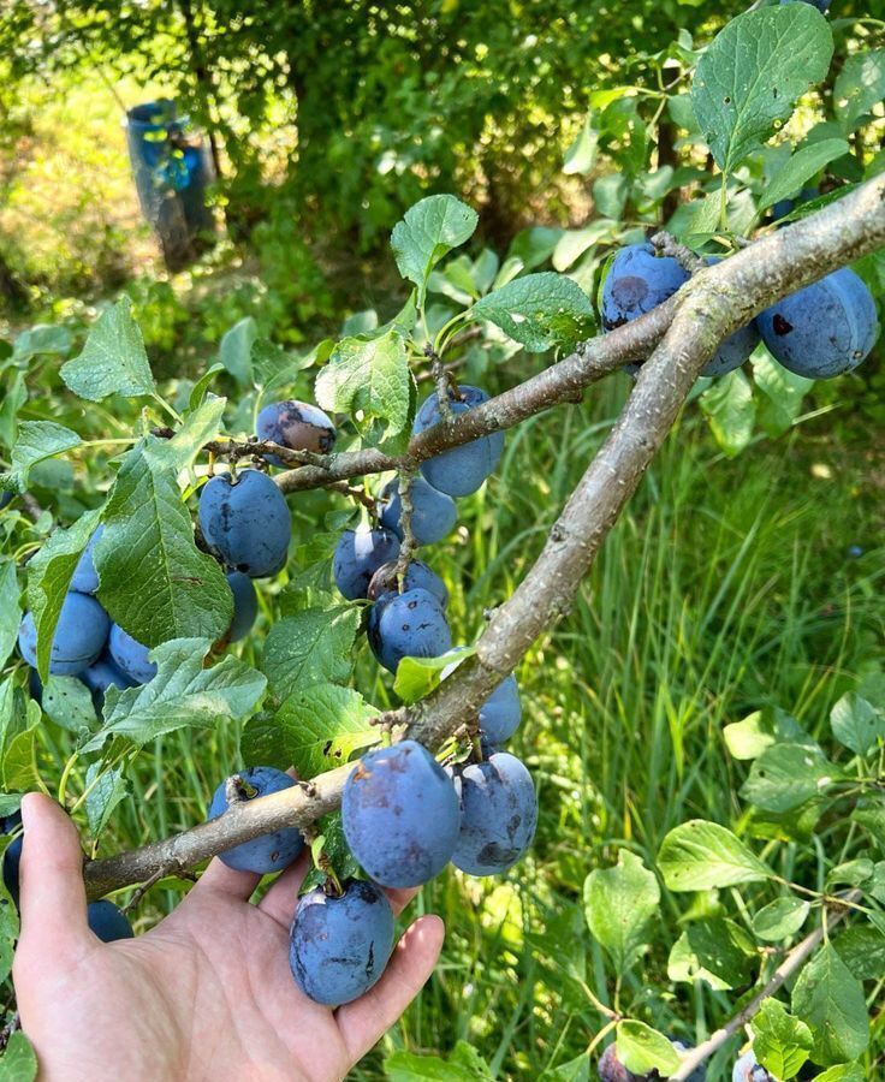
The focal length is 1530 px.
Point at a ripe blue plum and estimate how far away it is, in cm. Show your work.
Location: (401, 815)
Edge pixels: (393, 744), (408, 886)
Apparent size = sqrt((408 - 393)^2 + (886 - 744)^2) = 143 px
Real size: about 4.4 cm
Depth = focal length * real size / apparent size = 1530 * 4.4 / 143 = 47.1 cm
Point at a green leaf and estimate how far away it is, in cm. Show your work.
Location: (156, 557)
Edge pixels: (130, 451), (178, 636)
Apparent size = sqrt((178 - 130)^2 + (636 - 451)^2) = 191 px
Real size: about 6.7 cm
Depth = focal length * real size / apparent size = 1530 * 6.7 / 191 = 53.7 cm
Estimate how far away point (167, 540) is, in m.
0.535
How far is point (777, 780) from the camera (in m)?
0.704
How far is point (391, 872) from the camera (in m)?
0.472
